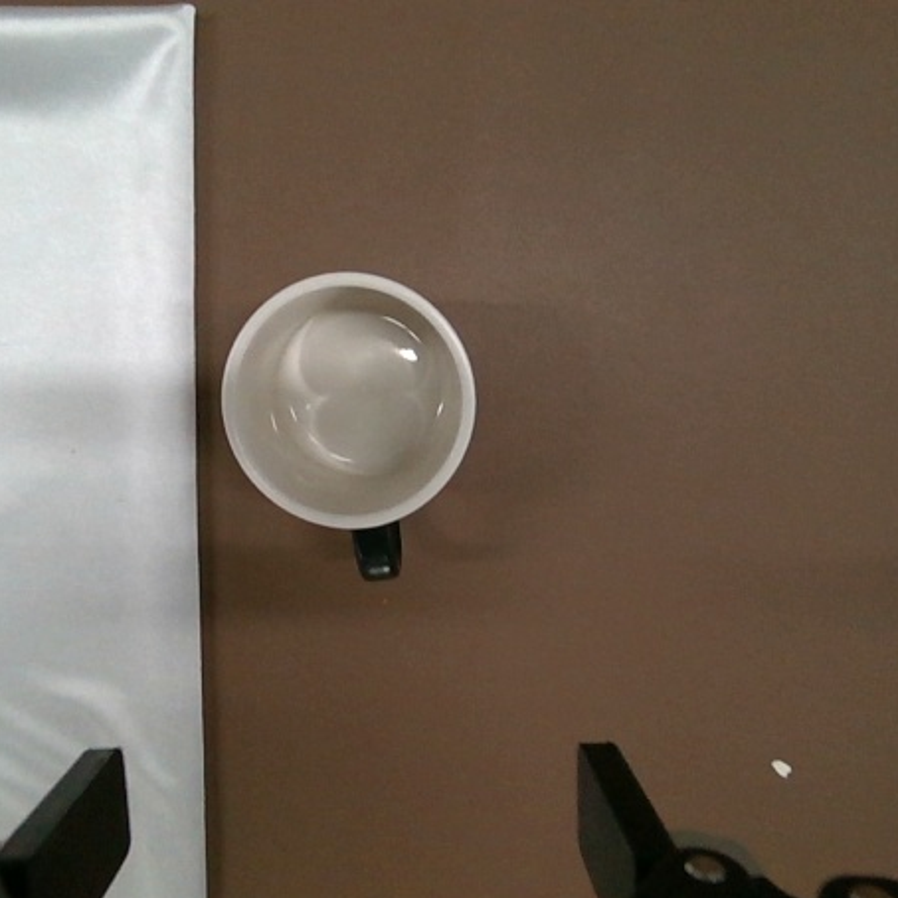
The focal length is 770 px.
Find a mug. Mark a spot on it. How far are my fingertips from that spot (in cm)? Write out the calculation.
Where the fingertips would meet: at (353, 756), depth ≈ 16.4 cm
Mug: at (351, 402), depth ≈ 36.9 cm
Forward = object depth − fingertip depth = 36.9 − 16.4 = 20.5 cm
Right of the fingertips ≈ -1.5 cm
Down from the fingertips ≈ -9.6 cm
Straight-line distance = √(forward² + right² + down²) = √(20.5² + (-1.5)² + (-9.6)²) = 22.7 cm
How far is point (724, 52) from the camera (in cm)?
33.7
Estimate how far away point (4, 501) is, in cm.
38.3
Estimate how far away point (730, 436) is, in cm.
36.7
